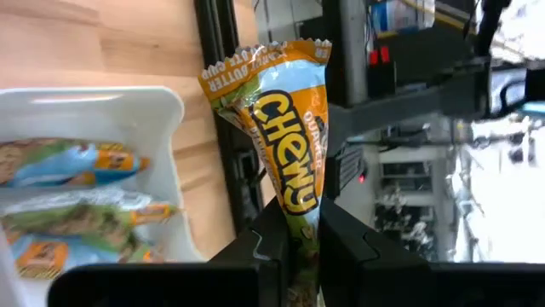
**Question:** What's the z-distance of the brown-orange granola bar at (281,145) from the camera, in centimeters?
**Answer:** Around 7.5 cm.

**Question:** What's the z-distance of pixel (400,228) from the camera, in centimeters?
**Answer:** Around 471.4 cm.

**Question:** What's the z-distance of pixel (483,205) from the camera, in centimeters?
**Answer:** Around 387.1 cm.

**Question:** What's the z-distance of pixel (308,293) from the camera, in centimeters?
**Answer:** Around 8.2 cm.

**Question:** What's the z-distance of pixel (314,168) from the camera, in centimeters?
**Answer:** Around 7.7 cm.

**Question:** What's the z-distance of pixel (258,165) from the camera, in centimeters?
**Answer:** Around 45.3 cm.

